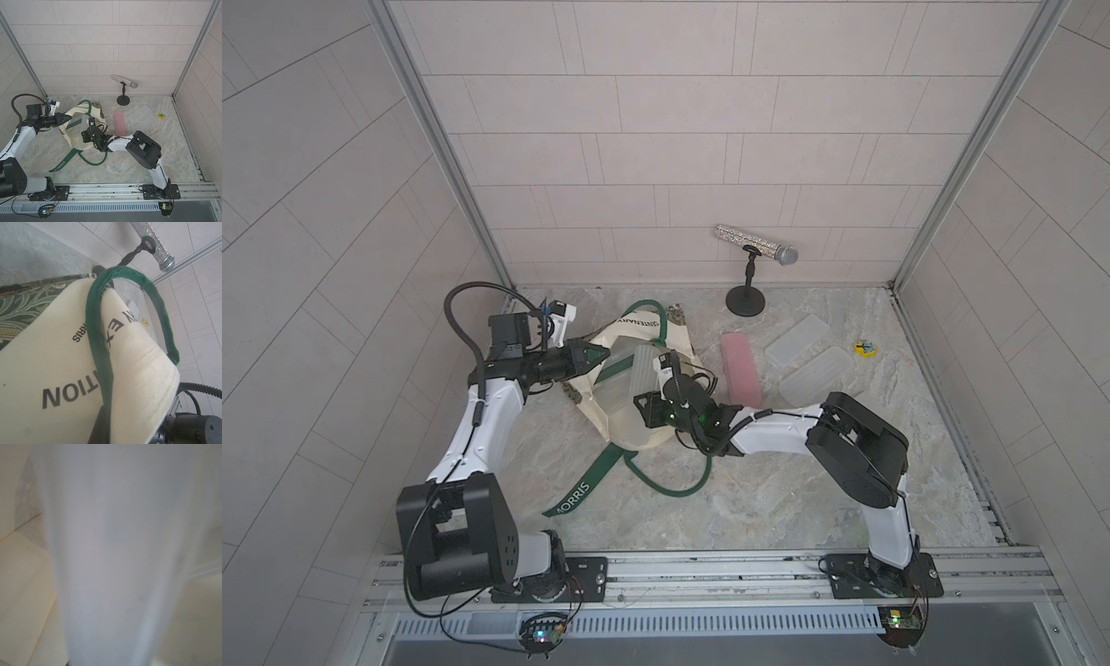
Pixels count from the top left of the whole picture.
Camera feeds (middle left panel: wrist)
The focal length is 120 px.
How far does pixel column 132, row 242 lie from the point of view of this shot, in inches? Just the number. 20.0
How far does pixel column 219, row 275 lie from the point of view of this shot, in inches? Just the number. 26.2
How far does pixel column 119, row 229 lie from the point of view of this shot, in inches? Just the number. 17.5
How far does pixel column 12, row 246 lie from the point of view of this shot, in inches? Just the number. 11.4
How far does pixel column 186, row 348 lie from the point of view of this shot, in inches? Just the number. 31.6
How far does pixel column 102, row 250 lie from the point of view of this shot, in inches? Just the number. 19.9
